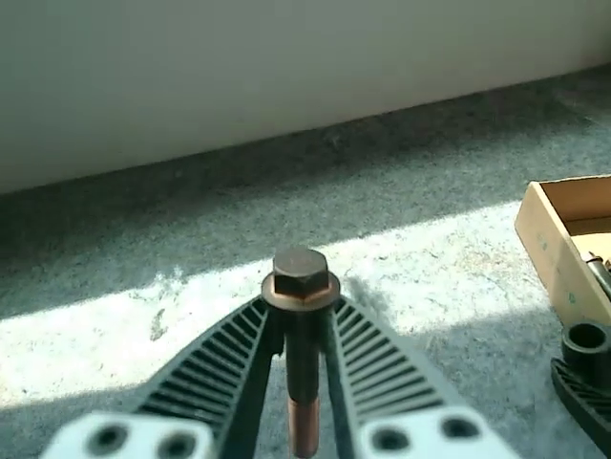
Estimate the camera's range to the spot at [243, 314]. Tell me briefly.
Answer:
Looks like 0.118 m.
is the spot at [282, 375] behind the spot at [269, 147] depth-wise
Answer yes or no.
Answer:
no
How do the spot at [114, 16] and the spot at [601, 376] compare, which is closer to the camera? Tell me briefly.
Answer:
The spot at [601, 376] sits closer.
